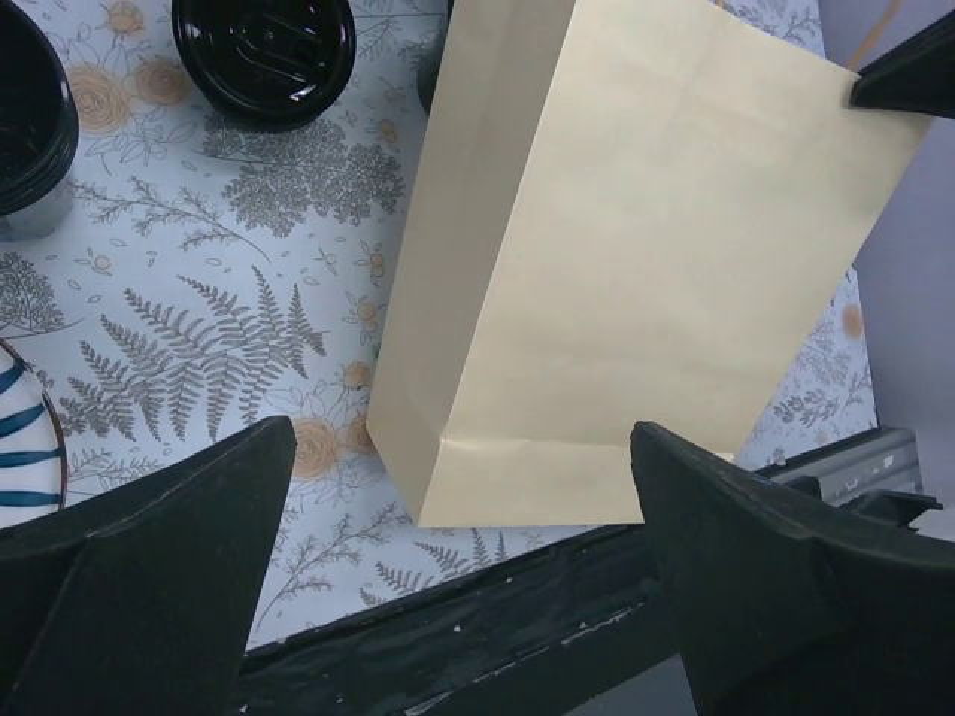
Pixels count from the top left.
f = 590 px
(1) Is the gripper's left side, from the camera's view, the side facing the lidless black cup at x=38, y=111?
(a) yes
(b) no
Solution: a
(2) If the lidless black cup were nudged slightly leftward in the image, would it get farther sideways from the lid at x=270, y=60?
(a) no
(b) yes
Solution: b
(3) Swiping the lid away from the gripper: right or left, from the camera's view?
(a) left
(b) right
Solution: a
